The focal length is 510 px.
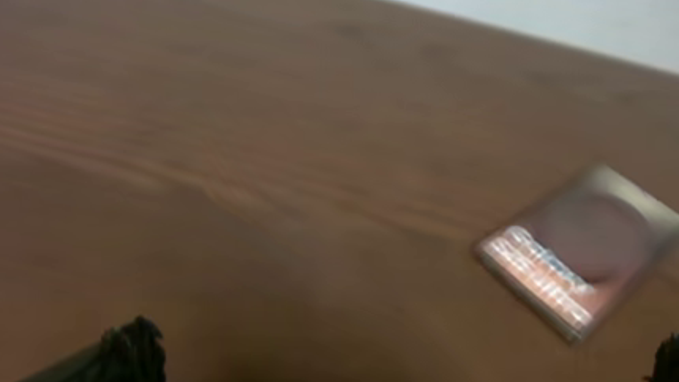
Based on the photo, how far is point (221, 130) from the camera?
13.70 inches

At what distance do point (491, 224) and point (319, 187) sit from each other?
0.112 metres

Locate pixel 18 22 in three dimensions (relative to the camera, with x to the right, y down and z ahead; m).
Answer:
(-0.231, -0.122, 0.402)

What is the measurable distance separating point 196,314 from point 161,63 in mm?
220

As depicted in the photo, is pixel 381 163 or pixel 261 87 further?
pixel 261 87

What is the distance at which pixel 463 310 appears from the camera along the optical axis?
269mm

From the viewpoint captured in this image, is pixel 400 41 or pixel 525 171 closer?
pixel 525 171

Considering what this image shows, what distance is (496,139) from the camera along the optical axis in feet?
1.292

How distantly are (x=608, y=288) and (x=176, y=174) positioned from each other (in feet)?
0.870

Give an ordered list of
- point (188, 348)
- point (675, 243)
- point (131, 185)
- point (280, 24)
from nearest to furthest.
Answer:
point (188, 348) < point (131, 185) < point (675, 243) < point (280, 24)

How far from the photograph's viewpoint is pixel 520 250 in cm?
29.7

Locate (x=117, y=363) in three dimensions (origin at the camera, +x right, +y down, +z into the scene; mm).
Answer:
(-37, 29, 92)

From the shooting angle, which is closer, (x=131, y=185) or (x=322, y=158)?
(x=131, y=185)

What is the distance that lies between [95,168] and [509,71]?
36.6cm

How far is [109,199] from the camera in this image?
290 millimetres

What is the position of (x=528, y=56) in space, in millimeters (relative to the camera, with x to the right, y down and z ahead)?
(200, -143, 520)

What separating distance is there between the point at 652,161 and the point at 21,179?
45.1 centimetres

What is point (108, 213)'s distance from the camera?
28.3cm

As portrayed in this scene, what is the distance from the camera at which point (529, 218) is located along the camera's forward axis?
0.326 m

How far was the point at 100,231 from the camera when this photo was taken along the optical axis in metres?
0.274

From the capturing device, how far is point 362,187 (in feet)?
1.078

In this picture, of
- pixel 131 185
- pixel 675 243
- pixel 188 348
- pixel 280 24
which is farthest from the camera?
pixel 280 24

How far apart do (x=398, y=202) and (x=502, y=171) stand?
0.095 meters
